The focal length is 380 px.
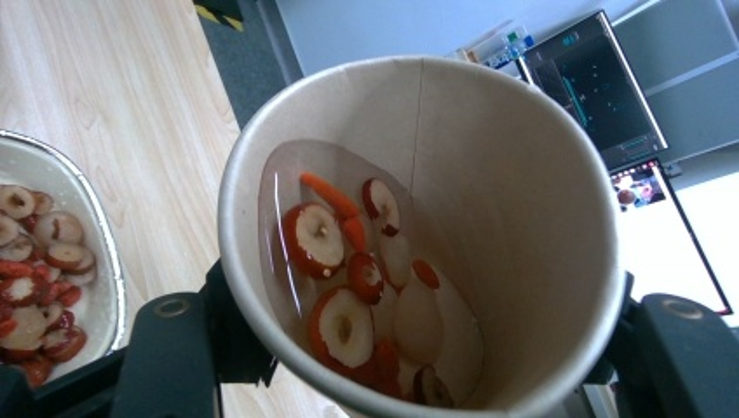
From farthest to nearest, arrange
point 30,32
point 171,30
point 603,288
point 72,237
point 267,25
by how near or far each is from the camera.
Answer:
point 267,25 > point 171,30 > point 30,32 > point 72,237 > point 603,288

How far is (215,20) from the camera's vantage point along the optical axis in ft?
4.86

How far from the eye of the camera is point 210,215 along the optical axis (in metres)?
0.43

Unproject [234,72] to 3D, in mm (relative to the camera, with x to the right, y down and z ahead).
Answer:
(-521, -531, 1467)

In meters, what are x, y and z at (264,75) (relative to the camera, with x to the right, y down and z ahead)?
(-0.442, -0.564, 1.600)

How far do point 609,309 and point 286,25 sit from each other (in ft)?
6.21

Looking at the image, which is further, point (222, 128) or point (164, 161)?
point (222, 128)

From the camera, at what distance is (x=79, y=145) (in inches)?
13.50

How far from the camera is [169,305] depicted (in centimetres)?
6.8

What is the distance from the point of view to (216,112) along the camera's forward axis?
49.3cm

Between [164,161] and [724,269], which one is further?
[724,269]

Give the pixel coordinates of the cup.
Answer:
[419, 227]

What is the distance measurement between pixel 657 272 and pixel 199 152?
1.65 m

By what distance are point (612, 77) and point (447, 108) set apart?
169.7cm

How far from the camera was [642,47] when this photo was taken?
1.61 meters

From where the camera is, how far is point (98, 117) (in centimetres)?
36.6

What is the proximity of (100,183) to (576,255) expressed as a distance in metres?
0.40

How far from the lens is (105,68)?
0.39m
